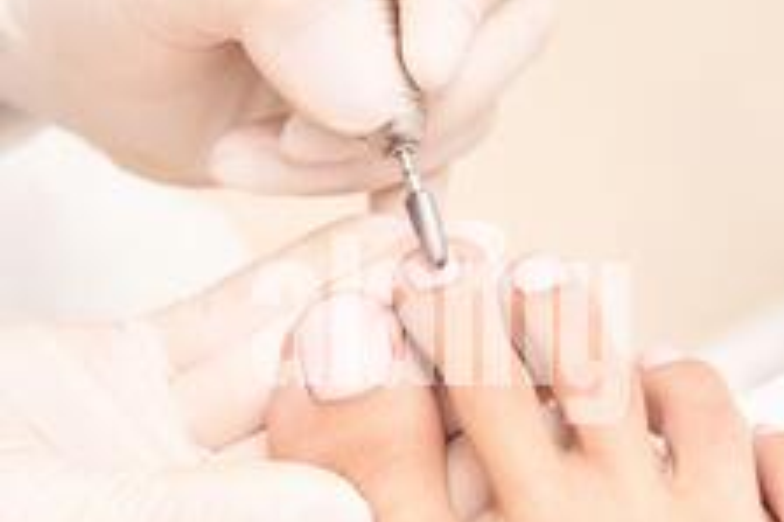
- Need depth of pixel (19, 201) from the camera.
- I'd estimate 26.3 inches.
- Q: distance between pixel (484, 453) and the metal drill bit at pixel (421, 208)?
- Around 2.2 inches, point to point.
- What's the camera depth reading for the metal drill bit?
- I'd estimate 22.2 inches.
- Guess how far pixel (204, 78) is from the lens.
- Approximately 24.4 inches.
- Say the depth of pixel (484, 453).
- Somewhere near 21.6 inches.
